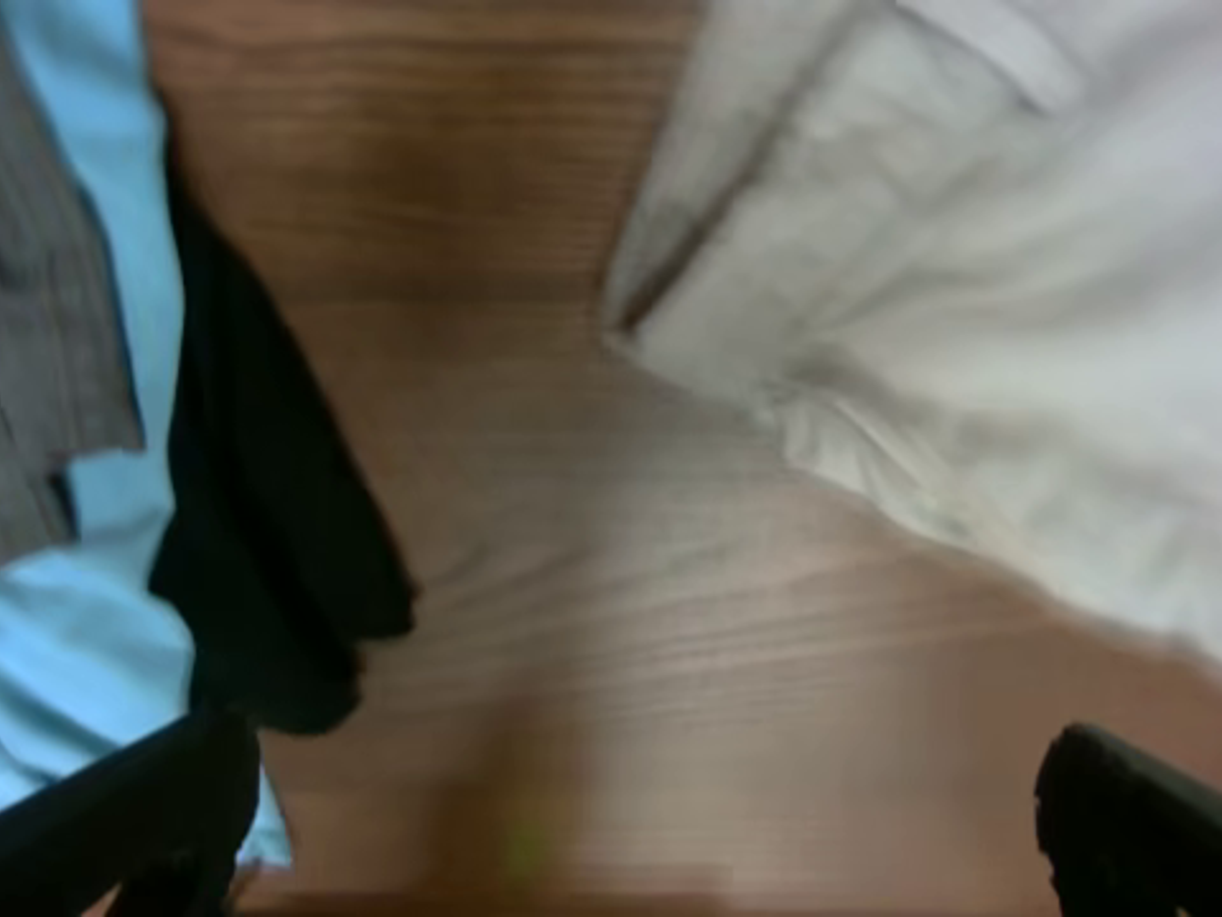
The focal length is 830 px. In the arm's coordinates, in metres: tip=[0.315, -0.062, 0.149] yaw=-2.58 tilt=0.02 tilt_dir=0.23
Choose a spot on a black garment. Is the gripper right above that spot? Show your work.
Black garment: at (281, 576)
Where the gripper would land: (663, 335)
Error right in the picture ≈ -0.118 m
Error up in the picture ≈ -0.072 m
Picture right, in the arm's axes = (cos(yaw), sin(yaw)) = (cos(-2.58), sin(-2.58)) = (-0.846, -0.533)
Picture up, in the arm's axes = (-sin(yaw), cos(yaw)) = (0.533, -0.846)
Move = error right × picture right + error up × picture up = -0.118 × (-0.846, -0.533) + (-0.072) × (0.533, -0.846) = (0.061, 0.124) m
New position = tip + move = (0.315, -0.062) + (0.061, 0.124) = (0.376, 0.062) m
Length of the move = √(0.061² + 0.124²) = 0.138 m
Lined up (within 0.02 m)? 0.138 ≥ 0.02, so no
